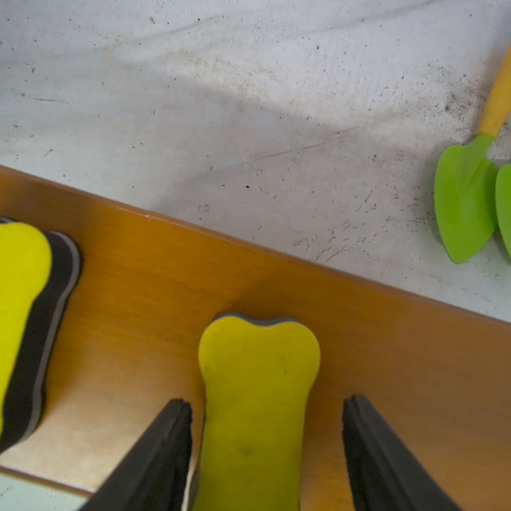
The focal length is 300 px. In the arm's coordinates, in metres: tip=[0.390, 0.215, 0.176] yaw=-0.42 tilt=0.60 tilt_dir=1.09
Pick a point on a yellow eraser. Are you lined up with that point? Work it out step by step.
Yellow eraser: pixel (257, 360)
Going straight down, the gripper lands at: (268, 414)
Error right in the image ≈ -0.004 m
Error up in the image ≈ 0.016 m
Image right, in the arm's axes = (cos(yaw), sin(yaw)) = (cos(-0.42), sin(-0.42)) = (0.913, -0.408)
Image up, in the arm's axes = (-sin(yaw), cos(yaw)) = (0.408, 0.913)
Move = error right * image right + error up * image up = -0.004 * (0.913, -0.408) + 0.016 * (0.408, 0.913) = (0.003, 0.016) m
Target = tip + move = (0.390, 0.215) + (0.003, 0.016) = (0.393, 0.231) m
Distance to move = sqrt(0.003^2 + 0.016^2) = 0.016 m
Lined up (within 0.02 m)? 0.016 < 0.02, so yes
